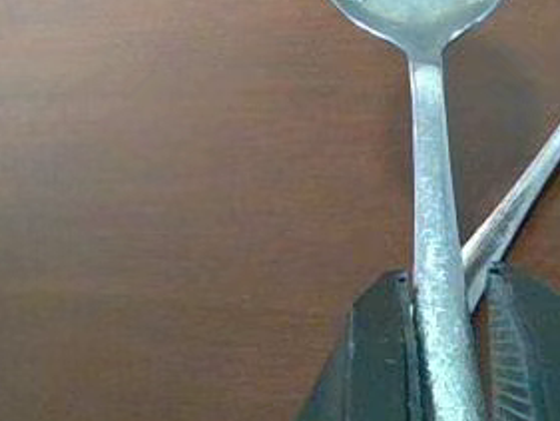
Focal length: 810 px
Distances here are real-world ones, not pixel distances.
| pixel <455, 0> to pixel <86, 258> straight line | 0.106 m |
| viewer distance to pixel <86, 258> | 0.202 m |
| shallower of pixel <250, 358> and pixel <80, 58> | pixel <250, 358> |
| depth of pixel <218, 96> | 0.229 m |
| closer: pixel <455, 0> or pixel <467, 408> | pixel <467, 408> |
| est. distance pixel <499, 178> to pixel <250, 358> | 0.062 m |
